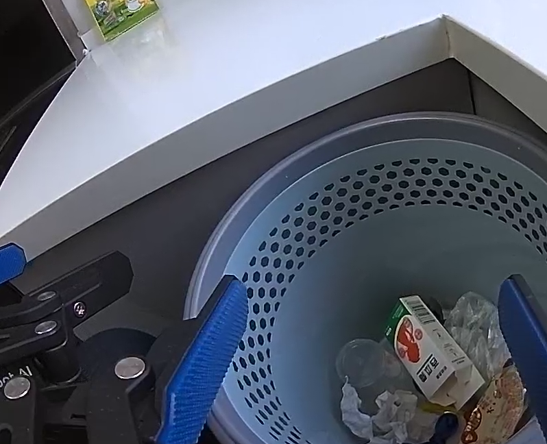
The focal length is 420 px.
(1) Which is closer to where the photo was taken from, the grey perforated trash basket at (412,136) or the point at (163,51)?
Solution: The grey perforated trash basket at (412,136).
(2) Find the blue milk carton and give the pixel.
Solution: Not in the image.
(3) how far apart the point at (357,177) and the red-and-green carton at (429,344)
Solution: 17.5 cm.
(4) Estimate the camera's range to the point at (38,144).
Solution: 46.8 cm.
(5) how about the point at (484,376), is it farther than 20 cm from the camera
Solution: Yes.
